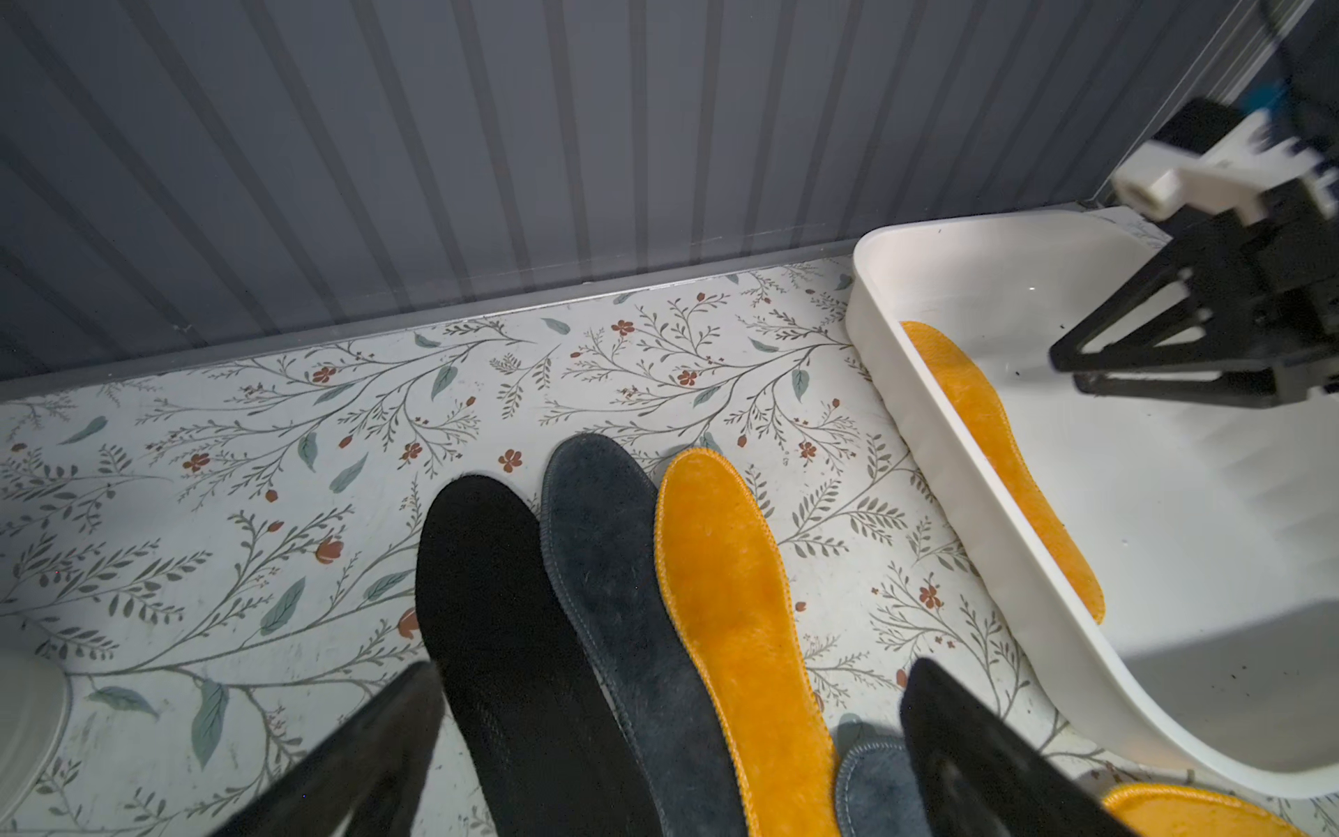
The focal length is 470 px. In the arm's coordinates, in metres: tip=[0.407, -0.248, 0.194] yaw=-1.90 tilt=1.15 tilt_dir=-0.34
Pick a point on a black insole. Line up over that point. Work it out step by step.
Black insole: at (560, 777)
Going straight down, the gripper lands at: (660, 764)
Offset right in the image: about -0.048 m
Offset up in the image: about -0.005 m
Image right, in the arm's axes = (cos(yaw), sin(yaw)) = (cos(-1.90), sin(-1.90)) = (-0.323, -0.946)
Image up, in the arm's axes = (-sin(yaw), cos(yaw)) = (0.946, -0.323)
Move = offset right * image right + offset up * image up = -0.048 * (-0.323, -0.946) + (-0.005) * (0.946, -0.323) = (0.011, 0.047) m
Target = tip + move = (0.407, -0.248) + (0.011, 0.047) = (0.418, -0.201) m
Distance to move = sqrt(0.011^2 + 0.047^2) = 0.048 m
Already lined up (within 0.02 m)? 0.048 >= 0.02, so no
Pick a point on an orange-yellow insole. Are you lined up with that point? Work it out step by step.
Orange-yellow insole: at (964, 385)
Going straight down, the gripper lands at: (660, 764)
Offset right in the image: about 0.222 m
Offset up in the image: about 0.213 m
Image right, in the arm's axes = (cos(yaw), sin(yaw)) = (cos(-1.90), sin(-1.90)) = (-0.323, -0.946)
Image up, in the arm's axes = (-sin(yaw), cos(yaw)) = (0.946, -0.323)
Move = offset right * image right + offset up * image up = 0.222 * (-0.323, -0.946) + 0.213 * (0.946, -0.323) = (0.130, -0.279) m
Target = tip + move = (0.407, -0.248) + (0.130, -0.279) = (0.537, -0.527) m
Distance to move = sqrt(0.130^2 + (-0.279)^2) = 0.308 m
Lined up (within 0.02 m)? 0.308 >= 0.02, so no
